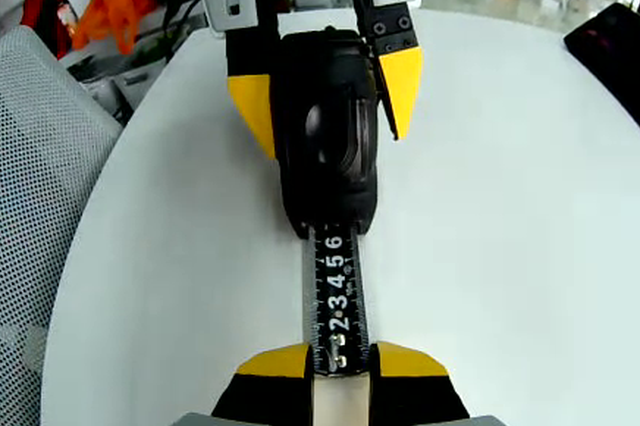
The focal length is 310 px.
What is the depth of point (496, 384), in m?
0.11
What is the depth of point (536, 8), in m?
2.65
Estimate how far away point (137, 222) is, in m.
0.17
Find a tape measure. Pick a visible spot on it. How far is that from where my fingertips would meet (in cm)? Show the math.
Where the fingertips would meet: at (351, 332), depth ≈ 12.5 cm
Tape measure: at (336, 300), depth ≈ 12.6 cm
Ahead = object depth − fingertip depth = 12.6 − 12.5 = 0.1 cm
Right of the fingertips ≈ -0.6 cm
Down from the fingertips ≈ -1.5 cm
Total distance = √(ahead² + right² + down²) = √(0.1² + (-0.6)² + (-1.5)²) = 1.6 cm
